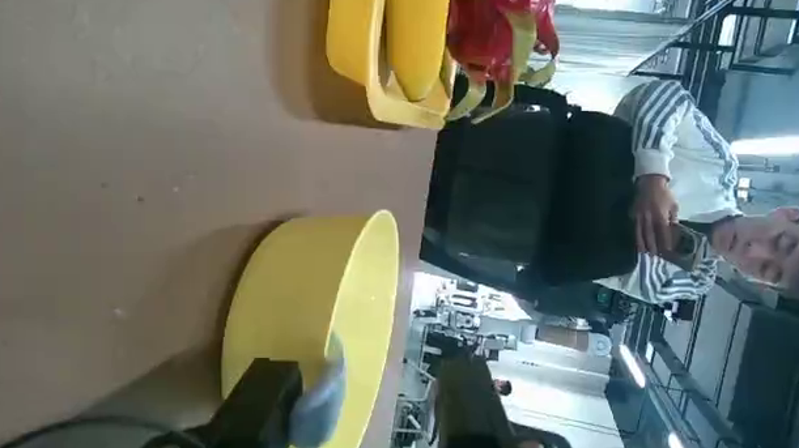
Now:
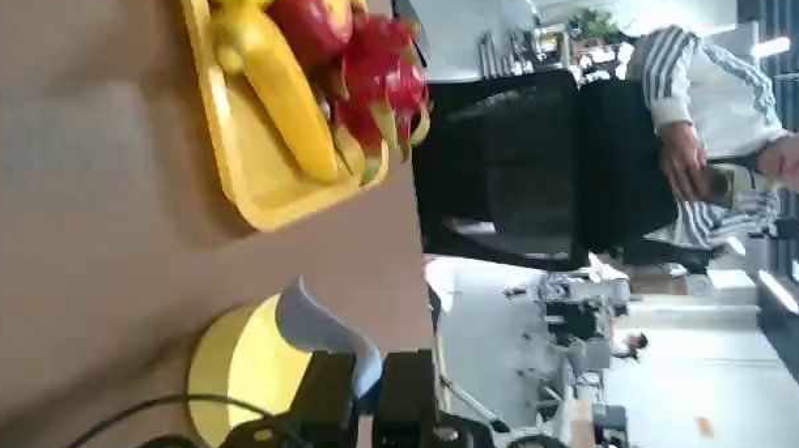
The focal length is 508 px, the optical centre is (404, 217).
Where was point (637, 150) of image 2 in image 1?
[611, 195]
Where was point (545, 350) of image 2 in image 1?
[416, 378]
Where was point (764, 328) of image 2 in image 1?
[608, 397]
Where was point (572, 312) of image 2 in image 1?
[450, 346]
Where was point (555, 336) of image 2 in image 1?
[428, 366]
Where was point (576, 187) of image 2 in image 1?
[544, 216]
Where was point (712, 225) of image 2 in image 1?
[664, 282]
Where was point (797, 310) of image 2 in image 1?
[642, 385]
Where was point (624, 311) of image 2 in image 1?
[495, 356]
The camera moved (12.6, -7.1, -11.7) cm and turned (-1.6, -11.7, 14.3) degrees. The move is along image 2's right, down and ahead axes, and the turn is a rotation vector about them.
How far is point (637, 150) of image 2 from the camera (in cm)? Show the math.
Match in image 1: (611, 195)
Lens distortion: small
Corrected for the turn = (611, 195) rotated by (1.6, 11.7, -14.3) degrees = (729, 107)
Disparity in x = 729 − 637 = 92 px
Pixels from centre = 729 − 404 = 325 px
Depth = (focal length × move right − pixels from centre × move ahead) / disparity = (508 × 12.6 − 325 × (-11.7)) / 92 = (6400.8 − (-3802.5)) / 92 = 10203.3 / 92 = 110.9 cm
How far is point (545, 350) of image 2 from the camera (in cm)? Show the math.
Match in image 1: (416, 378)
Lens distortion: small
Corrected for the turn = (416, 378) rotated by (1.6, 11.7, -14.3) degrees = (559, 347)
Disparity in x = 559 − 545 = 14 px
Pixels from centre = 559 − 404 = 155 px
Depth = (focal length × move right − pixels from centre × move ahead) / disparity = (508 × 12.6 − 155 × (-11.7)) / 14 = (6400.8 − (-1813.5)) / 14 = 8214.3 / 14 = 586.7 cm
